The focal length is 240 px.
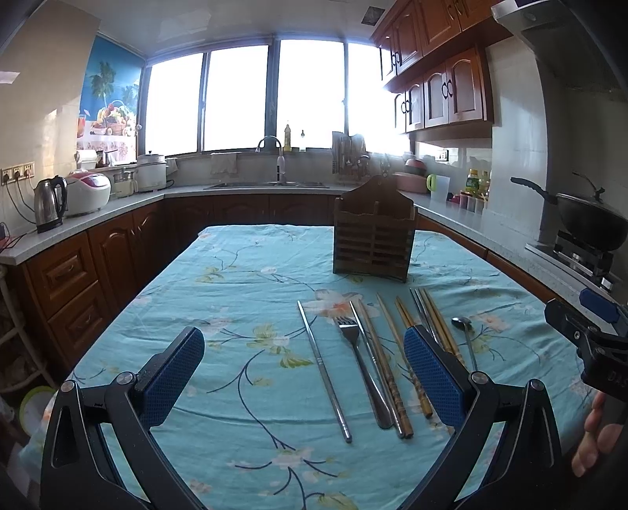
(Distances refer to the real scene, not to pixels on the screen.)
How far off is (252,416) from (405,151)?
231.1 cm

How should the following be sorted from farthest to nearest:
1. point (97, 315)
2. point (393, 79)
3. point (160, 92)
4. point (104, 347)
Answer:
point (160, 92)
point (393, 79)
point (97, 315)
point (104, 347)

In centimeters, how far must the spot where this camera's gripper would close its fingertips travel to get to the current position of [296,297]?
23.5

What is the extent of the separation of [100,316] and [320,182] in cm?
174.9

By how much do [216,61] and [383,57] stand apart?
4.971ft

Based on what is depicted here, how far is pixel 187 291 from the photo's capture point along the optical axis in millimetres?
363

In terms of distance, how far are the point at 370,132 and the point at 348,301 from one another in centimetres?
203.1

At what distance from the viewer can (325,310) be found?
0.336 metres

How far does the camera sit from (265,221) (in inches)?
57.23

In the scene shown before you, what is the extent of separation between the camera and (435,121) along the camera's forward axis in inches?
44.65

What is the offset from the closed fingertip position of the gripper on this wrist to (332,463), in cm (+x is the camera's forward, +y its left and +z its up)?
(0.1, -2.2, -11.9)

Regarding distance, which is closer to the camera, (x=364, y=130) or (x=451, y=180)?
(x=451, y=180)

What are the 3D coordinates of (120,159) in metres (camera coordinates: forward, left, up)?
(1.558, 1.608, 0.871)

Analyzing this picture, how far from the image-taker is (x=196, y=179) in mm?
1834

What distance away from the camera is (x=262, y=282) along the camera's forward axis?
1.342 ft

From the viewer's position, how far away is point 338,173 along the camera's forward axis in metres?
1.714

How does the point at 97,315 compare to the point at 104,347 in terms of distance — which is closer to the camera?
the point at 104,347

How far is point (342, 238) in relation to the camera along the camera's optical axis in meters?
0.427

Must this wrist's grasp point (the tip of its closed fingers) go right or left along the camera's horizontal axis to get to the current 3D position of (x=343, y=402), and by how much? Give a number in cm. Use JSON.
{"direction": "right", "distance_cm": 3.7}

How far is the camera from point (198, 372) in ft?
0.697

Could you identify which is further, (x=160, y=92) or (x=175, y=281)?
(x=160, y=92)

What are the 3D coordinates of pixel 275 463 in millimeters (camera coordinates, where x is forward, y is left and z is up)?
(131, 20, -153)

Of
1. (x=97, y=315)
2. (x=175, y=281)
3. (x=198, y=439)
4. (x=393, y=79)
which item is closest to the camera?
(x=198, y=439)

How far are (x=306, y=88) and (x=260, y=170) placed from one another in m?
0.881

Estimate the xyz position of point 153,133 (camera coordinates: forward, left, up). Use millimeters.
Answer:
(1819, 1465, 1215)

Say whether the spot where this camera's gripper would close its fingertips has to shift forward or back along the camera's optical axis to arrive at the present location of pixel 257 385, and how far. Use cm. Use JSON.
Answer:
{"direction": "forward", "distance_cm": 7.6}

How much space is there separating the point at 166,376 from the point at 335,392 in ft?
0.580
